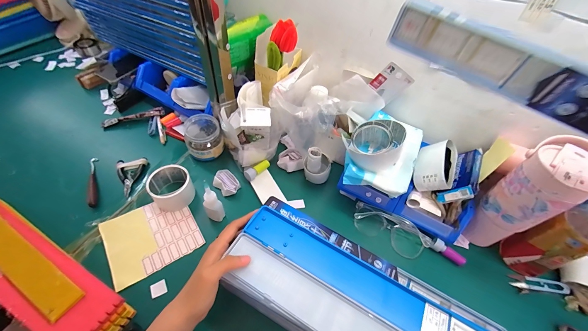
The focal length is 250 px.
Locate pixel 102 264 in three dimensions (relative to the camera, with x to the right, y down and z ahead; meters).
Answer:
(-0.327, 0.169, 0.423)

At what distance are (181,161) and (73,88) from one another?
52.2cm

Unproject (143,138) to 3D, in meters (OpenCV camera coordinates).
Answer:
(-0.368, -0.066, 0.607)

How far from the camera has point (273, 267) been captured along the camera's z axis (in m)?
0.340

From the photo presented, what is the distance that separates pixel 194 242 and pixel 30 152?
0.461 metres

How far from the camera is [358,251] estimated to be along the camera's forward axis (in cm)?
43.7

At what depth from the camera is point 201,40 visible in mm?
435

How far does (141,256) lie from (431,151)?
56.6cm

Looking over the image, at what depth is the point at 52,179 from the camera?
533 mm

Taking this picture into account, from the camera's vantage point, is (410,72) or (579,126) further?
(410,72)

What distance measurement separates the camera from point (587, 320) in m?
0.410

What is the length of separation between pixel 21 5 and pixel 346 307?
1.348 m

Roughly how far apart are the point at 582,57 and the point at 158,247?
714mm

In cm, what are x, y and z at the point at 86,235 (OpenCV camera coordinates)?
(-37.2, 12.5, 44.4)

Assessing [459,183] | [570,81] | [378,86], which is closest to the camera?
[570,81]

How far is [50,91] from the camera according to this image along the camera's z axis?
31.87 inches

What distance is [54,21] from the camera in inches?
32.16

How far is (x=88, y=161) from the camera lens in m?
0.549

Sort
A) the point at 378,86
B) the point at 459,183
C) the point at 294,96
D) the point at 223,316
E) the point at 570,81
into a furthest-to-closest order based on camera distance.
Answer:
the point at 294,96 → the point at 378,86 → the point at 459,183 → the point at 223,316 → the point at 570,81

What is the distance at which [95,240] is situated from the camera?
1.440 feet

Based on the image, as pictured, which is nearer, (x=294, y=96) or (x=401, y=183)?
(x=401, y=183)

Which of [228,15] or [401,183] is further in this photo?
[228,15]

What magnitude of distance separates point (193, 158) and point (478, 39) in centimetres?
55.0
